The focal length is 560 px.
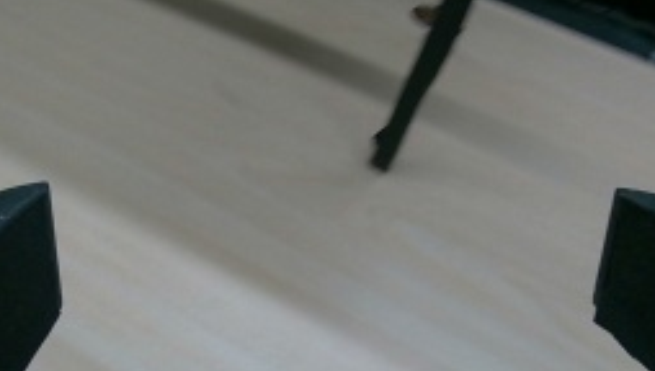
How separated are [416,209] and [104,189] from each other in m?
0.176

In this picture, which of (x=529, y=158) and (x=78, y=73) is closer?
(x=78, y=73)

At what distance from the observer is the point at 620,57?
546 millimetres

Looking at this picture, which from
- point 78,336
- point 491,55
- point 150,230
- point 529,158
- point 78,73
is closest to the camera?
point 78,336

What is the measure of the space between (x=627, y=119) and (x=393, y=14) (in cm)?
20.8

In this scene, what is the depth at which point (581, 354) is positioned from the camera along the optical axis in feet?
0.963

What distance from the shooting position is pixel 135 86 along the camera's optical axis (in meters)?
0.347

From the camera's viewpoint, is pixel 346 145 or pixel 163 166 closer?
pixel 163 166

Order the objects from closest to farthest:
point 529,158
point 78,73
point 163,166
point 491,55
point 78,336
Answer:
point 78,336 < point 163,166 < point 78,73 < point 529,158 < point 491,55

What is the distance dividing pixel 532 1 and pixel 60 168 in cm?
228.6

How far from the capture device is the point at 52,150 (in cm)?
29.4

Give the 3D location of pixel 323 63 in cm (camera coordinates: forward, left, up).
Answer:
(41.8, 0.4, 9.2)

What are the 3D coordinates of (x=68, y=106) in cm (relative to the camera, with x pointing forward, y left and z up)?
(32.0, 15.5, 4.7)

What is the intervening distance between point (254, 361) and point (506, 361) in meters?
0.122

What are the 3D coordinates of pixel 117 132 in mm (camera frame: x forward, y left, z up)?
(316, 123, 31)

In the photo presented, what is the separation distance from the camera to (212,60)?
1.266 feet

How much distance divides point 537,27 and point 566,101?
0.121 meters

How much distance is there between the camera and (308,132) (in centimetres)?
35.9

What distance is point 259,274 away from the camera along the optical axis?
10.81 inches

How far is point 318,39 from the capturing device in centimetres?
44.0

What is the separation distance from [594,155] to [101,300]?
34.8cm

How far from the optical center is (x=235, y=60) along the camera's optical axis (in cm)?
39.3

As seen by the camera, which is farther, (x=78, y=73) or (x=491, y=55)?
(x=491, y=55)
